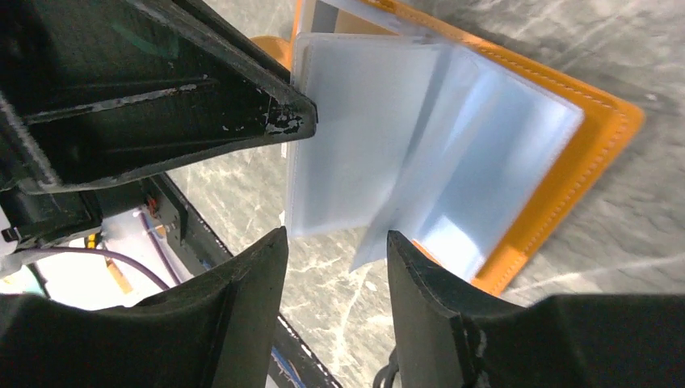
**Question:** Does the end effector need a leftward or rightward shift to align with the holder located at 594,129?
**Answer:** Right.

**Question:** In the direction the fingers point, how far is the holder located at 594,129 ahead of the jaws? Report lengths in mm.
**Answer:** Approximately 7 millimetres.

